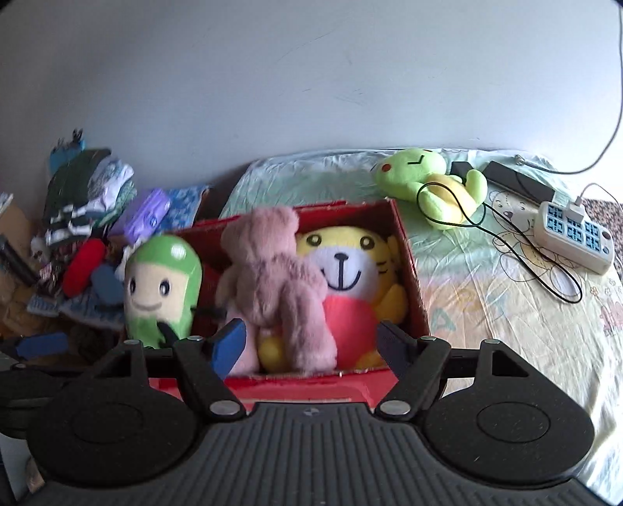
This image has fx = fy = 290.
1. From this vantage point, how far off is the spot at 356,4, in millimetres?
around 398 mm
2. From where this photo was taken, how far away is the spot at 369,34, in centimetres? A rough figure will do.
around 45 cm
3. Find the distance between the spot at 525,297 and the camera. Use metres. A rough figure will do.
around 0.33 m
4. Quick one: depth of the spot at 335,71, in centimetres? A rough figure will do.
around 52 cm
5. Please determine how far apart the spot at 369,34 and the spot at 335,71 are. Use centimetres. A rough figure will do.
around 11 cm
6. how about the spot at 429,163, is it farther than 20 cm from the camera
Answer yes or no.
yes
